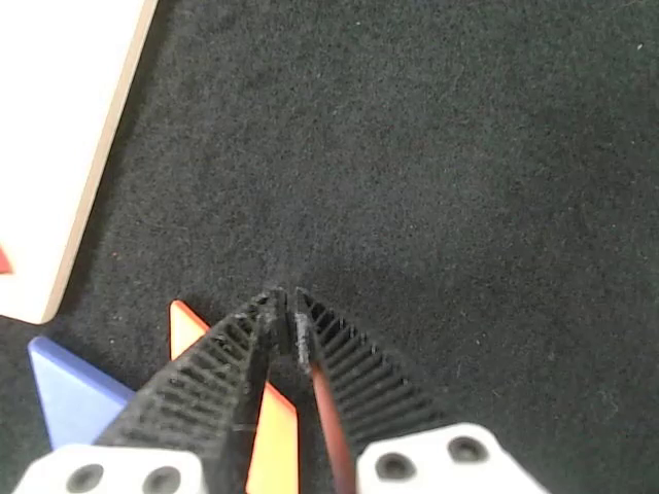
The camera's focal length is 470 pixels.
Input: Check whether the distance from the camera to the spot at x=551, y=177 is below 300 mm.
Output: Yes.
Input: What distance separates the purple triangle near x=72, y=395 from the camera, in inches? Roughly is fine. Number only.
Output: 5
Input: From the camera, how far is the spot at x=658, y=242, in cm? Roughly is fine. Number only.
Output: 15
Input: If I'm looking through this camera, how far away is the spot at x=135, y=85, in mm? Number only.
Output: 137
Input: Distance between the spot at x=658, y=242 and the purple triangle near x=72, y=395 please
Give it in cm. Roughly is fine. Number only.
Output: 18
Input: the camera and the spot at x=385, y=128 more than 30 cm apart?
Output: No.
